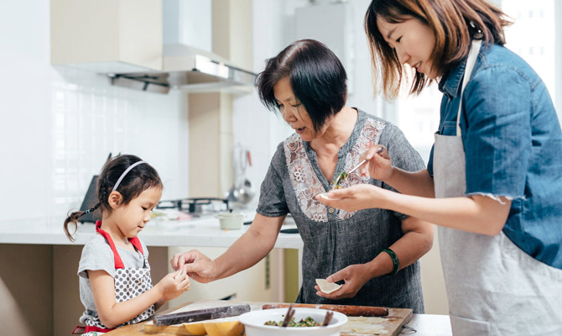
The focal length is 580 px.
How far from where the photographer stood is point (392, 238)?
155 centimetres

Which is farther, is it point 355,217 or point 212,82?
point 212,82

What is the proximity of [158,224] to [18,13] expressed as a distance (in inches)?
42.6

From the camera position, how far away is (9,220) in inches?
93.2

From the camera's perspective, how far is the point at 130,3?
8.89 feet

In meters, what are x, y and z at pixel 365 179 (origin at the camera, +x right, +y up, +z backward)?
(0.22, -0.03, -1.53)

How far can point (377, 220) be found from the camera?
1.53 meters

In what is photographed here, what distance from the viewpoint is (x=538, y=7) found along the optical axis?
3.75 meters

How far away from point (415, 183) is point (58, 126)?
196 cm

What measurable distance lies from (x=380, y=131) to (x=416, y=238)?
0.30 metres

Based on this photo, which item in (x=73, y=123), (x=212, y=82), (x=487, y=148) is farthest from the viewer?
(x=212, y=82)

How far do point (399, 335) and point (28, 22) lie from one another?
2.15m

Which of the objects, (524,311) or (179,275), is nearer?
(524,311)

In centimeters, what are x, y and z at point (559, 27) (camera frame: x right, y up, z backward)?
(180, 91, -371)

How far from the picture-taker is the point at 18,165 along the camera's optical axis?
244 cm

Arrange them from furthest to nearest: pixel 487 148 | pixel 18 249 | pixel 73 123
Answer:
pixel 73 123
pixel 18 249
pixel 487 148

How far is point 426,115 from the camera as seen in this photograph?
13.2ft

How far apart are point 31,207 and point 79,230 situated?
381 mm

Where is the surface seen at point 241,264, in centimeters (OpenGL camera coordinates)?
(-11, -27, -161)

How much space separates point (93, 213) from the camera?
7.77ft

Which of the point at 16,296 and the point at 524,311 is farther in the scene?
the point at 16,296

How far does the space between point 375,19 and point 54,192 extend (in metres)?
2.01

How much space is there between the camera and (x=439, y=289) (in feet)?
7.13
